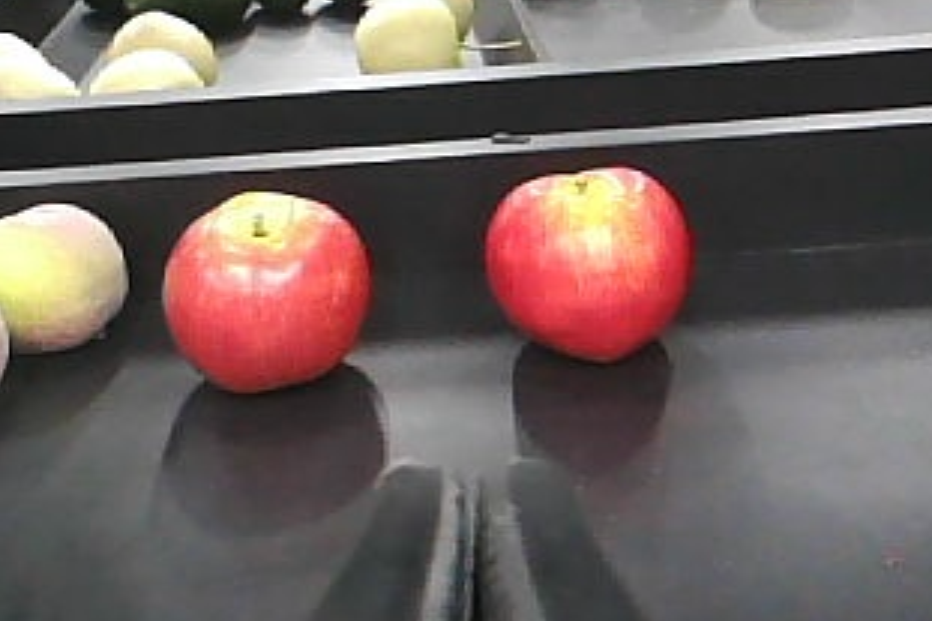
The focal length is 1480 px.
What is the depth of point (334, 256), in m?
0.690
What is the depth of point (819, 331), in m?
0.728
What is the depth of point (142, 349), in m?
0.764
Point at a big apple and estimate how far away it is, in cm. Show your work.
Location: (271, 280)
Edge pixels: (163, 292), (370, 292)
Span in pixels = 370 − 163 = 207 px
Physical span ≈ 9.6 cm
Distance = focal length × physical span ÷ span in pixels = 1480 × 9.6 ÷ 207 = 68.6 cm
